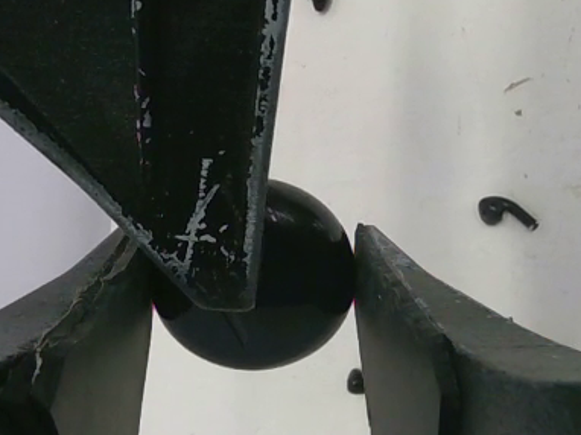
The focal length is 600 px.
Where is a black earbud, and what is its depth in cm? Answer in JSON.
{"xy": [493, 207], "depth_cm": 32.7}
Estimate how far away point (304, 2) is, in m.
0.472
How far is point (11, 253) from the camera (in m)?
0.622
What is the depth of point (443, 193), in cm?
35.8
